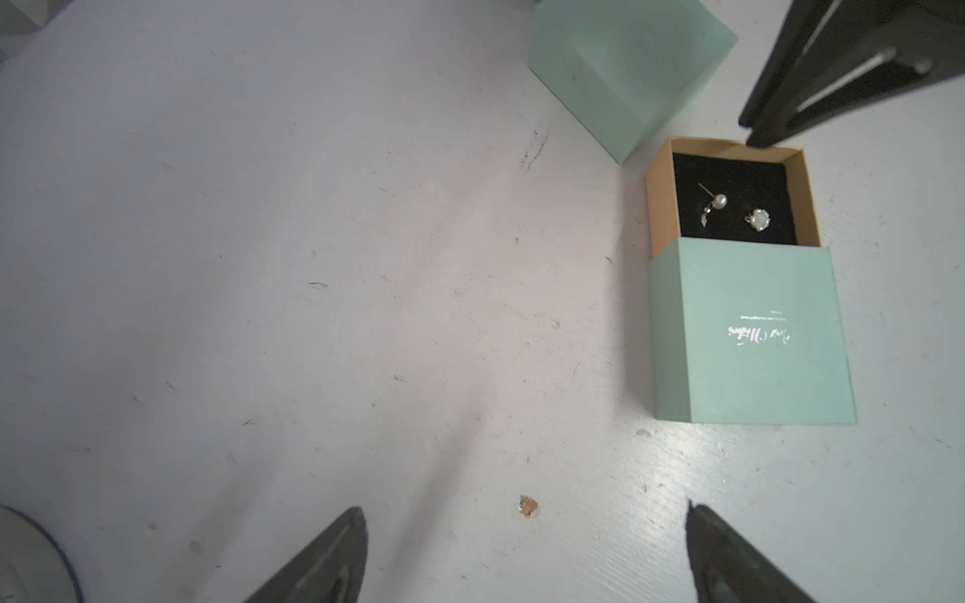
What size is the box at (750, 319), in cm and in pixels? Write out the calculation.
Real span ≈ 15.3 cm
Edges: (740, 143), (756, 423)
Span in pixels = sqrt((756 - 740)^2 + (423 - 143)^2) = 280 px
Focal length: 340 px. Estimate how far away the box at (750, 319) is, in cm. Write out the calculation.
Distance = focal length * real span / span in pixels = 340 * 15.3 / 280 = 18.6 cm
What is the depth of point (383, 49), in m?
0.218
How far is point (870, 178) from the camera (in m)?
0.239
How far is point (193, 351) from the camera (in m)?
0.177
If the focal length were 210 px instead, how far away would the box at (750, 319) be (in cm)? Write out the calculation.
Distance = focal length * real span / span in pixels = 210 * 15.3 / 280 = 11.5 cm
